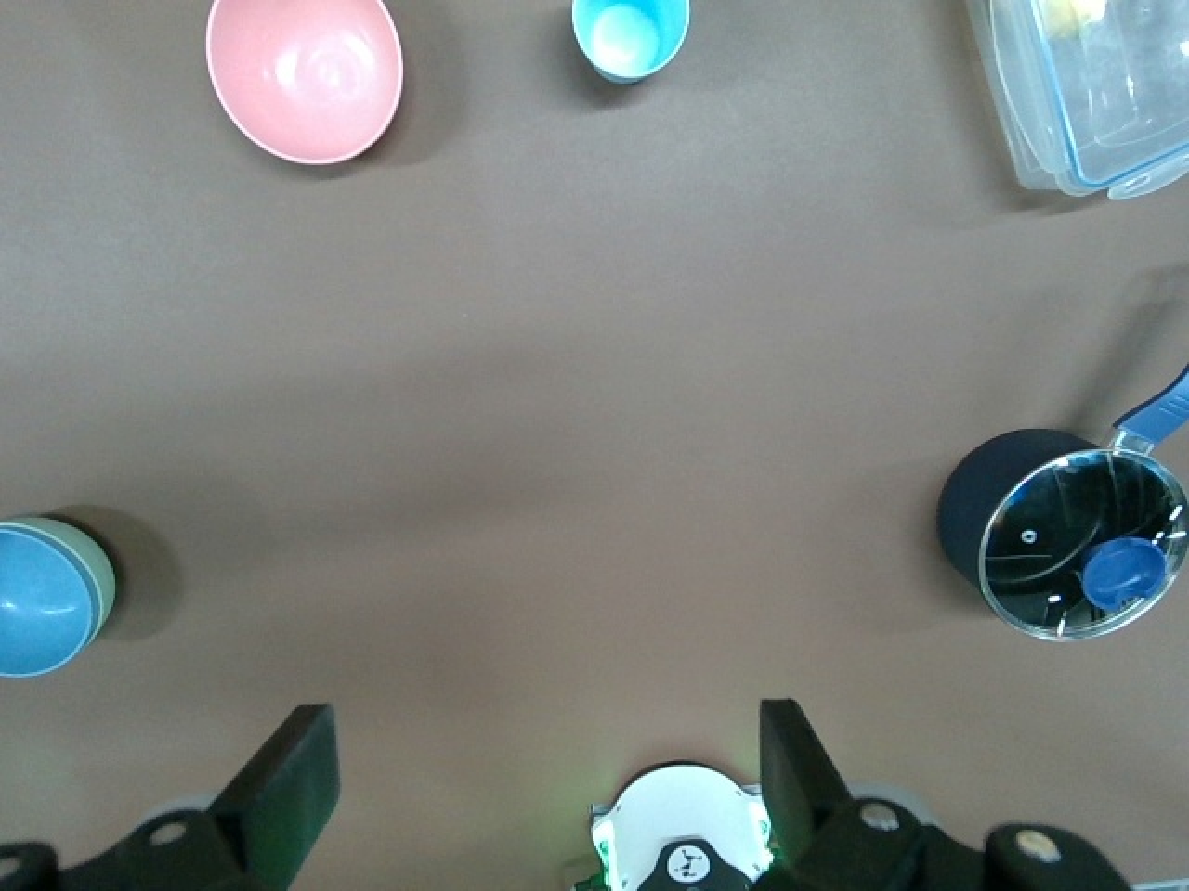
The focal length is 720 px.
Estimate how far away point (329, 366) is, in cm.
61.2
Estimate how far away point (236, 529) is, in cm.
65.5
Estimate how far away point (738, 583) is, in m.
0.68
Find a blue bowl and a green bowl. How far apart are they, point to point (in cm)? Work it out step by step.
Blue bowl: at (34, 598), depth: about 62.9 cm
Green bowl: at (103, 578), depth: about 62.1 cm
Offset across the image: about 6.9 cm
Depth offset = 62.9 - 62.1 = 0.8 cm
Straight-line distance = sqrt(offset across the image^2 + depth offset^2) = sqrt(6.9^2 + 0.8^2) = 6.9 cm
